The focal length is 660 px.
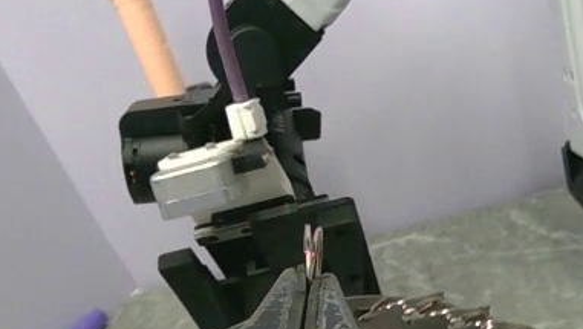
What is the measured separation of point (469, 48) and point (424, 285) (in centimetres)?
28.9

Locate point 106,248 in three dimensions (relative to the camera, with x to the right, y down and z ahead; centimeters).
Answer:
(-29.0, 13.4, 106.0)

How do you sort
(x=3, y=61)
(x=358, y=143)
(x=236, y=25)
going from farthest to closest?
1. (x=3, y=61)
2. (x=358, y=143)
3. (x=236, y=25)

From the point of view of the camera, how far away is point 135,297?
1034 mm

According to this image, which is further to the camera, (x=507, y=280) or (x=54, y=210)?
(x=54, y=210)

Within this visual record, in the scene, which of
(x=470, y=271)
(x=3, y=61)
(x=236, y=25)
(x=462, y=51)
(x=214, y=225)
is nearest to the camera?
(x=214, y=225)

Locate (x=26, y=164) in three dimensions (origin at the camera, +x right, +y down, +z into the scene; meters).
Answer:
(-0.374, 0.002, 0.970)

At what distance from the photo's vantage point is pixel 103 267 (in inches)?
41.09

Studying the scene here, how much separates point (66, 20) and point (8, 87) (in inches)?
5.69

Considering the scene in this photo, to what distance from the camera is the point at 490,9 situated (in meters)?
0.762

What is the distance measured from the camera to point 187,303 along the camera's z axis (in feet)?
1.264

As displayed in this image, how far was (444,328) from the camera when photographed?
15.6 centimetres

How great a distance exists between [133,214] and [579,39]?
0.754 metres

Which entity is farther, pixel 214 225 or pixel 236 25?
pixel 236 25

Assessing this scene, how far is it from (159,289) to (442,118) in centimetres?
50.1

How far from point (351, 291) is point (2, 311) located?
638mm

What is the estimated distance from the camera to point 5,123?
0.956 m

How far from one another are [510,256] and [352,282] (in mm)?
375

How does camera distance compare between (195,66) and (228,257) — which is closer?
(228,257)

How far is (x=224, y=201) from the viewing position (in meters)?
0.332

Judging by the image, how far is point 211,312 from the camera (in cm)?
38.8

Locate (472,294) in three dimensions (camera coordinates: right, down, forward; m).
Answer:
(0.187, 0.134, 0.662)

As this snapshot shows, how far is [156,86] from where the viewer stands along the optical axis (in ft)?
2.191
